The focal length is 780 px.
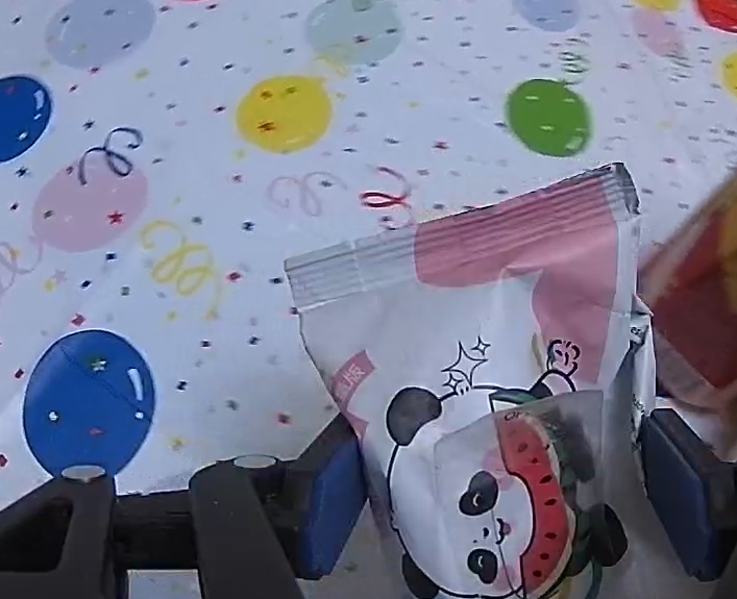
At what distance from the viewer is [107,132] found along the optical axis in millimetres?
287

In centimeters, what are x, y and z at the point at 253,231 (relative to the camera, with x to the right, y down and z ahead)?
(-4.2, -2.4, 28.2)

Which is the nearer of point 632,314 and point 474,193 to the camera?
point 632,314

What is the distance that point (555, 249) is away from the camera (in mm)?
139

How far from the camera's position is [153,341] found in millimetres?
254

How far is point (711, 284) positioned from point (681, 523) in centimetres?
15.7

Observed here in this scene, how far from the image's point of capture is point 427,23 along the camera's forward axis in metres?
0.358

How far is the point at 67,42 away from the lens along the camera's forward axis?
30.3 centimetres

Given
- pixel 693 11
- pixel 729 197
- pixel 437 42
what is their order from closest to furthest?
pixel 729 197 → pixel 437 42 → pixel 693 11

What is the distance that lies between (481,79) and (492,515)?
0.858 ft

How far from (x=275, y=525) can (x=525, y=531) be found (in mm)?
47

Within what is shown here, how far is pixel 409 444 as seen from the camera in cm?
13.0

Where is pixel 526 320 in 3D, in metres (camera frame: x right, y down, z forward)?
(0.028, 0.004, 0.136)

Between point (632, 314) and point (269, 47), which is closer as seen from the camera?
point (632, 314)

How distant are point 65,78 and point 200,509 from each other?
10.04 inches

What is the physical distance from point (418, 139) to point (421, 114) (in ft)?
0.049

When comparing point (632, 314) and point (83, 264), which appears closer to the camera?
point (632, 314)

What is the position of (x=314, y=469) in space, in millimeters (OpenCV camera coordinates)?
(-9, 26, 116)

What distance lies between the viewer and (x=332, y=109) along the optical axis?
1.045 feet

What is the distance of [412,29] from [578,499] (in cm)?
27.8

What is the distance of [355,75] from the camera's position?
331mm

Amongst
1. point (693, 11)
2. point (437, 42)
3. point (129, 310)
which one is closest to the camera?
point (129, 310)

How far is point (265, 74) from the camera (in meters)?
0.320
